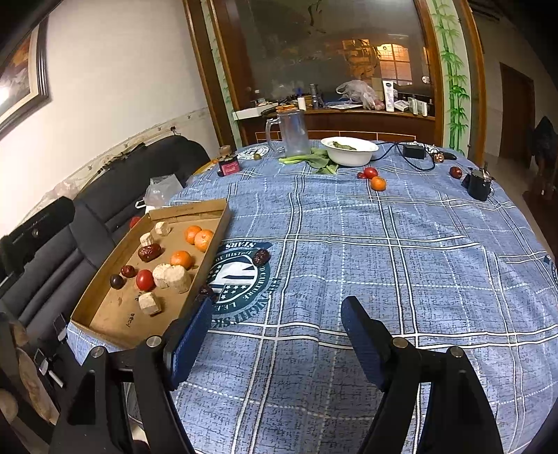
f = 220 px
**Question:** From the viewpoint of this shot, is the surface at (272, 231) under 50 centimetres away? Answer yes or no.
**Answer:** Yes.

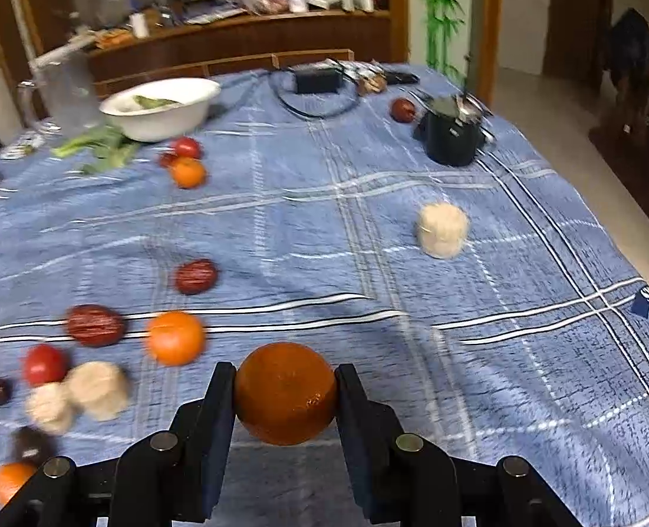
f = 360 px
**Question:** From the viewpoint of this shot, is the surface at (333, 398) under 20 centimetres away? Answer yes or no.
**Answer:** Yes.

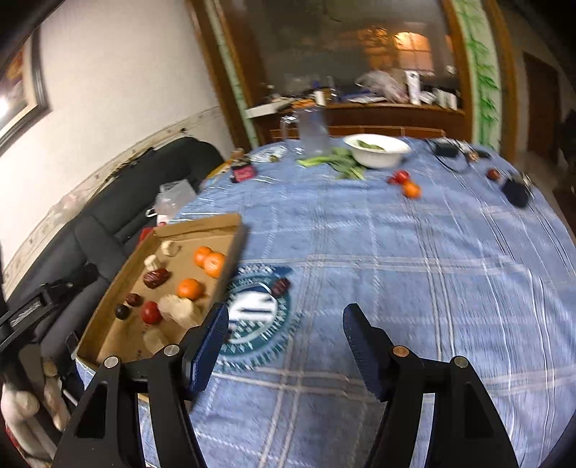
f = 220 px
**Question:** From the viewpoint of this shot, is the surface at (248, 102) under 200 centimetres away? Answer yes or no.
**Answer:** Yes.

